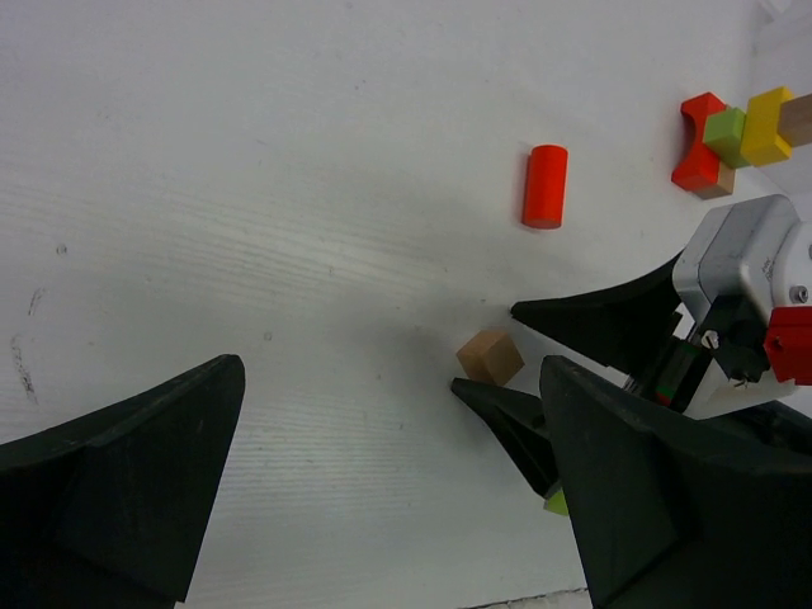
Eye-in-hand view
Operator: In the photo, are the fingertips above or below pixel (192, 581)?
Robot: In the photo, the fingertips are above pixel (192, 581).
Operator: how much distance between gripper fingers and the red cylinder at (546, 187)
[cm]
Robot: roughly 21.7 cm
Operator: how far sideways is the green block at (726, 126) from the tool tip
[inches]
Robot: Just about 10.3 in to the right.
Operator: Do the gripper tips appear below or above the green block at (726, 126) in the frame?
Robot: In the frame, the gripper tips are below the green block at (726, 126).
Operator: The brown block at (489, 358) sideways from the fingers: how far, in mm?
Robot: Should be 51 mm to the right.
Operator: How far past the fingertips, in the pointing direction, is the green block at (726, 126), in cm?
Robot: 28.8 cm along the approach axis.
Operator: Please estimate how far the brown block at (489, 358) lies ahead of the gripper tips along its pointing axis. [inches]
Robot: Estimated 3.3 in.
